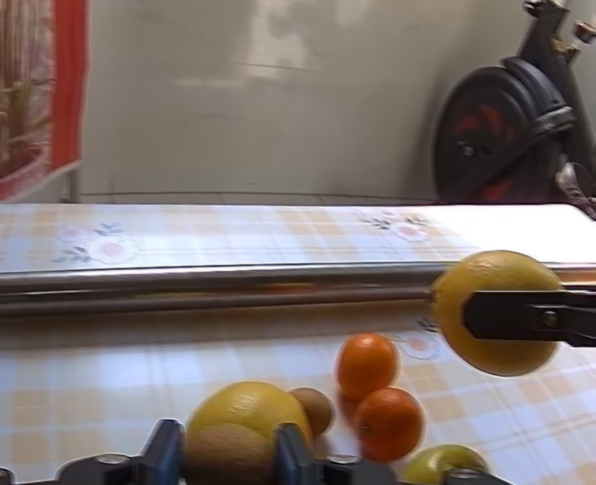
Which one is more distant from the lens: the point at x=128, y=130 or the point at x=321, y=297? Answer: the point at x=128, y=130
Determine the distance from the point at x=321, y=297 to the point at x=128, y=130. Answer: about 3.7 ft
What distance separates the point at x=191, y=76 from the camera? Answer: about 4.5 ft
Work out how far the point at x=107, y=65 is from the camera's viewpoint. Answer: about 4.1 ft
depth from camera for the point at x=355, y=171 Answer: about 5.5 ft
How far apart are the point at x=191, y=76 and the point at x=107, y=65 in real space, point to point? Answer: about 0.7 ft
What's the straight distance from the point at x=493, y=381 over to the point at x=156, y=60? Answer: about 3.9 ft
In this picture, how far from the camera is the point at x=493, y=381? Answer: about 1.2 ft
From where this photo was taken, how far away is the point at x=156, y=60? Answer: about 4.3 ft
